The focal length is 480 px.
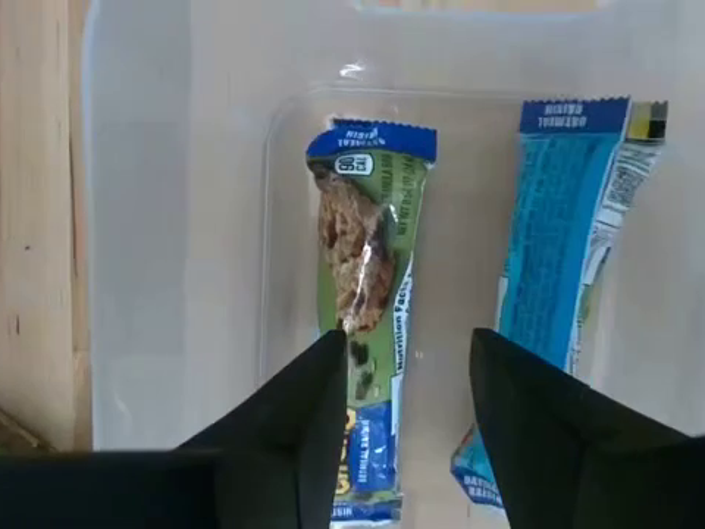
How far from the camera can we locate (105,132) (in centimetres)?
17.4

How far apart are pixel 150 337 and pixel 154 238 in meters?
0.038

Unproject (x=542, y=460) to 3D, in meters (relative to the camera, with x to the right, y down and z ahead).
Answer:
(0.028, 0.029, 0.069)

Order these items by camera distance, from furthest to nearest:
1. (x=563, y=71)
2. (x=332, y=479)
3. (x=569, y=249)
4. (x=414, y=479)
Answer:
(x=414, y=479) > (x=563, y=71) > (x=569, y=249) > (x=332, y=479)

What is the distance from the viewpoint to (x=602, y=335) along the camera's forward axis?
0.163 meters

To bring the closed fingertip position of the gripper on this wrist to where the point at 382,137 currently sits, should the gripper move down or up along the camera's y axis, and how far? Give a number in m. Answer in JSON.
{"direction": "up", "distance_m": 0.056}

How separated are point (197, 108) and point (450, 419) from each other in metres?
0.144

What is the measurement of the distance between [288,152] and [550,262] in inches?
3.68

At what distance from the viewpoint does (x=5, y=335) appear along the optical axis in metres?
0.188

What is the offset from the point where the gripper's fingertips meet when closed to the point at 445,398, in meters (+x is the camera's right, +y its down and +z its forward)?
(0.021, 0.030, 0.063)

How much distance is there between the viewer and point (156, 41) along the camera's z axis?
168mm

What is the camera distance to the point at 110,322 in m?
0.182

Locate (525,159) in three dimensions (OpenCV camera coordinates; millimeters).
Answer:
(54, -33, 146)

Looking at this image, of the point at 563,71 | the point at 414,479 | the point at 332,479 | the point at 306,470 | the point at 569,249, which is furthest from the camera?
the point at 414,479

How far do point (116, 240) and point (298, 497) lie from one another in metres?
0.148

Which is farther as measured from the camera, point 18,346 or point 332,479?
point 18,346

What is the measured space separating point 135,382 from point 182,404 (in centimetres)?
2.0

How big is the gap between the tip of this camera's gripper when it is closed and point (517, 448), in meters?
0.036

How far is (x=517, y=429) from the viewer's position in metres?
0.077

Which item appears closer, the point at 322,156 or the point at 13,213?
the point at 322,156

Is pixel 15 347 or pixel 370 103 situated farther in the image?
pixel 15 347

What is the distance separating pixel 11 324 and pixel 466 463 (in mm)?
178

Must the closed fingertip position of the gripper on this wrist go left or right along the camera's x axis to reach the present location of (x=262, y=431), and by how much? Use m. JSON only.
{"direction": "left", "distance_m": 0.025}

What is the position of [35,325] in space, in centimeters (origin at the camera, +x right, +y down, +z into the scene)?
(-12.3, 2.4, 18.6)

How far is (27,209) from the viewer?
0.592ft

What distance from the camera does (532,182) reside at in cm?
14.1

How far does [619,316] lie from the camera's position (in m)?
0.162
